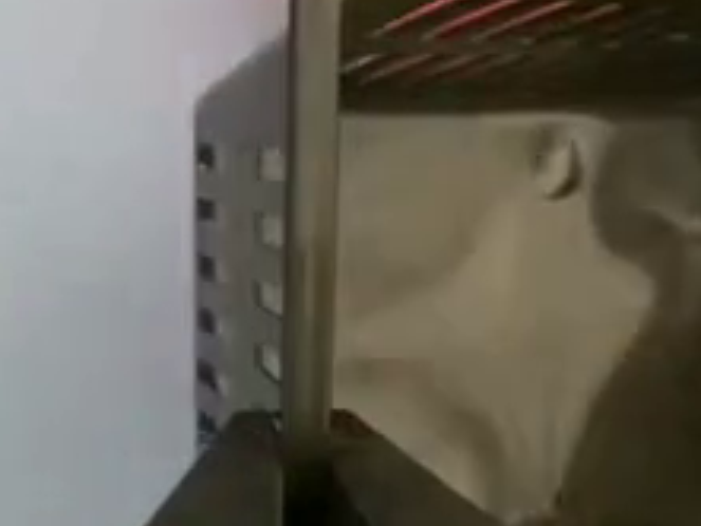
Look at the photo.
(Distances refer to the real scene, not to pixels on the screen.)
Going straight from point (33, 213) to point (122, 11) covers 2 inches.
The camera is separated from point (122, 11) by 9 inches.
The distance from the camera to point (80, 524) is 8 inches.
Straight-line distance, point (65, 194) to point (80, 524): 3 inches.
